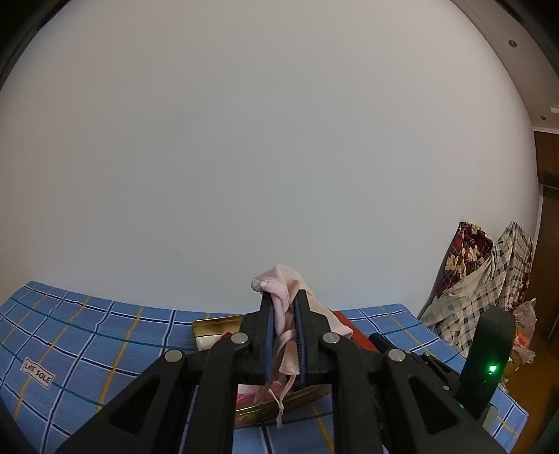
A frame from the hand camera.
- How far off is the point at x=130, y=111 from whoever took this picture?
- Around 11.2 in.
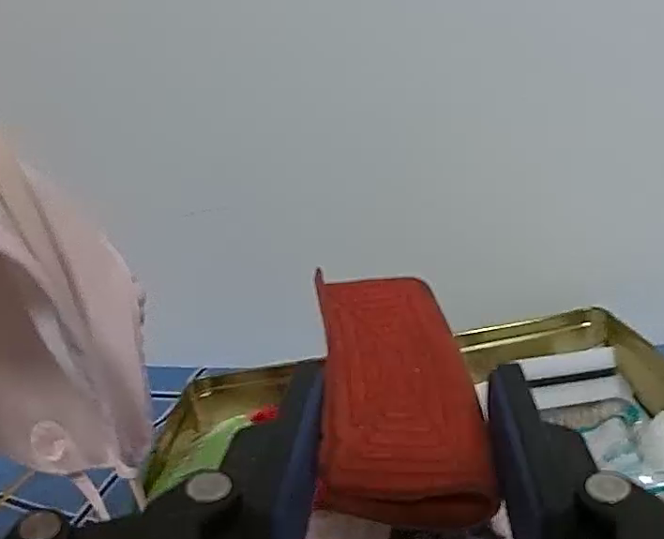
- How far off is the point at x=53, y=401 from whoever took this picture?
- Around 4.3 in.
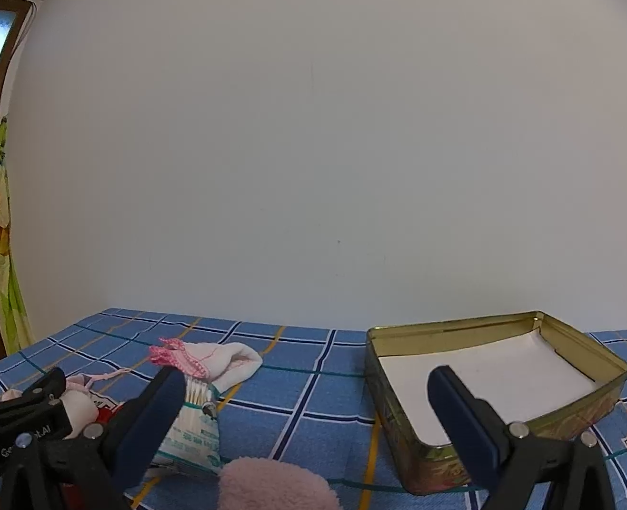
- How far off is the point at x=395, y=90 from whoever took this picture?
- Around 13.9 in.
